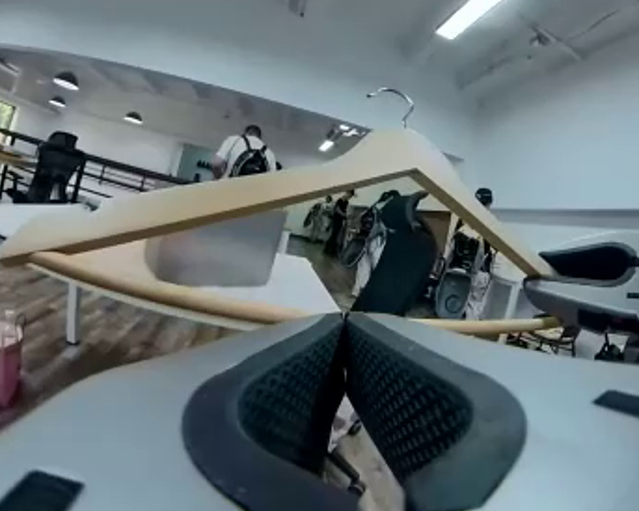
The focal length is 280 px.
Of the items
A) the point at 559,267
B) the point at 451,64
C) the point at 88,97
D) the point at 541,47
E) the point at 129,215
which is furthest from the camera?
the point at 88,97

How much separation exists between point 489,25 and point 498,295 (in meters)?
3.25

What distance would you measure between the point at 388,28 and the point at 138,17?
357.7 centimetres

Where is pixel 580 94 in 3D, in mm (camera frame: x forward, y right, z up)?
(2045, 2967, 1630)

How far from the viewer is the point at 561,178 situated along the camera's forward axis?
246.0 centimetres

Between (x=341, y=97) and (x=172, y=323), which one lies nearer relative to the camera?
(x=172, y=323)

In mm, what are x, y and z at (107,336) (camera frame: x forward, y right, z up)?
(1714, -1402, -607)

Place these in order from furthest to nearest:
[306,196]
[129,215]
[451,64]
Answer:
1. [451,64]
2. [306,196]
3. [129,215]

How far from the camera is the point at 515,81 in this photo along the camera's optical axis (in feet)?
9.61

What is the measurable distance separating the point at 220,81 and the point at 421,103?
2876 millimetres

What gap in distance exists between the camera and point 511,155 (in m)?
3.15

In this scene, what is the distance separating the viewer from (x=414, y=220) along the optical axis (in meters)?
1.11

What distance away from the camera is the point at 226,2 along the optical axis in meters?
2.77

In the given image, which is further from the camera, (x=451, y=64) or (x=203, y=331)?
(x=451, y=64)

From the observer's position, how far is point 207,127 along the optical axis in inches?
207.19

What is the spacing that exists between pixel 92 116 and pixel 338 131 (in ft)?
18.07

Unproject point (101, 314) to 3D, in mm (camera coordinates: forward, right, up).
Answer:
(1921, -1623, -519)

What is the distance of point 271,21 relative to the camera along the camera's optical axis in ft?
9.64

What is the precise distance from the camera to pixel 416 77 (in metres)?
3.41

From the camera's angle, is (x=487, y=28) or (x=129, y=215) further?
(x=487, y=28)

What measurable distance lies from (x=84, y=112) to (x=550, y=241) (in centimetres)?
876.0

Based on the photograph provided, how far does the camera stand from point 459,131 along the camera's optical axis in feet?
12.15

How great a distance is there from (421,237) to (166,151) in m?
5.98
